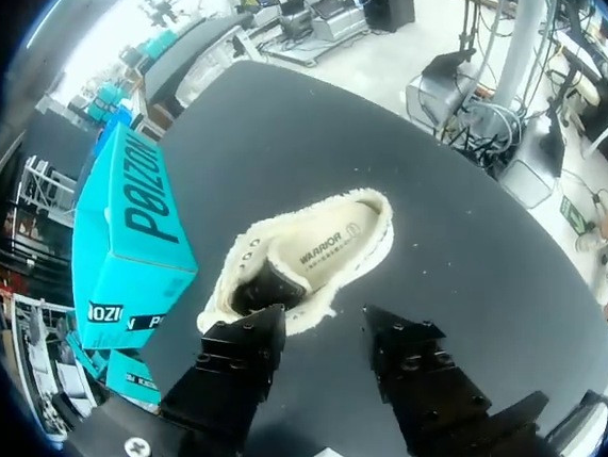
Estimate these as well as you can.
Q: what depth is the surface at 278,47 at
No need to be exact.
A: Depth: 157 centimetres.
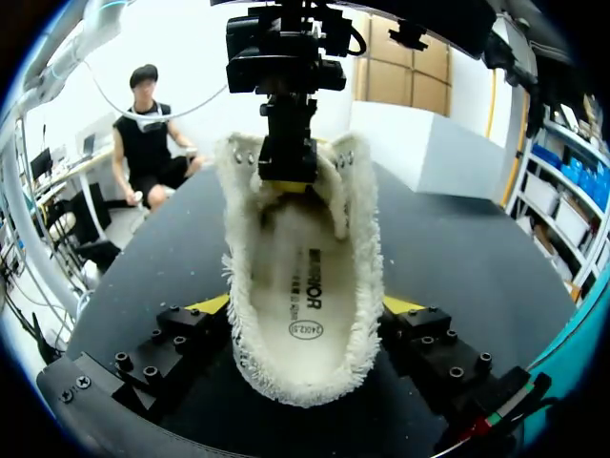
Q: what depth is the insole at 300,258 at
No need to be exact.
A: Depth: 13 centimetres.
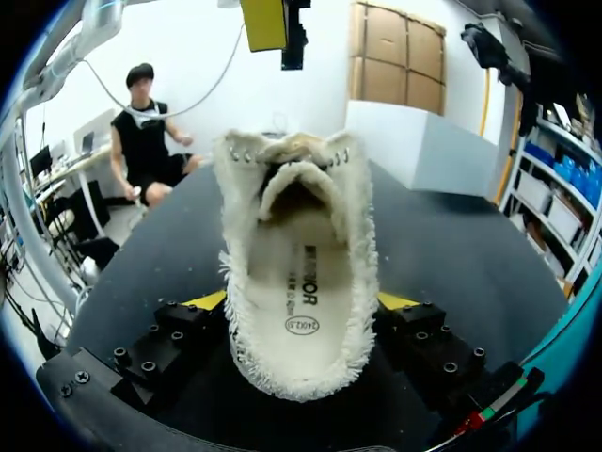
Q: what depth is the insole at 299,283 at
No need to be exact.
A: Depth: 11 centimetres.
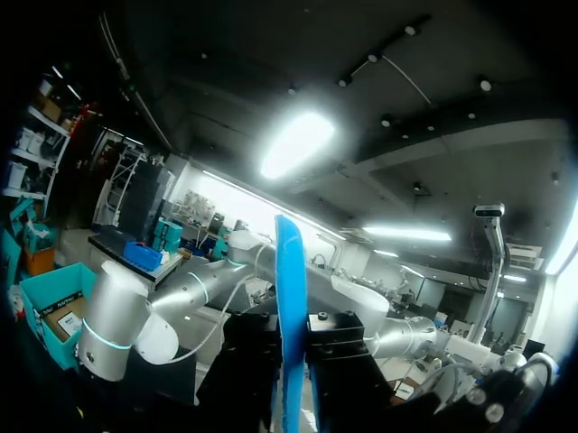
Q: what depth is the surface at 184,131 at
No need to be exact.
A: Depth: 394 centimetres.
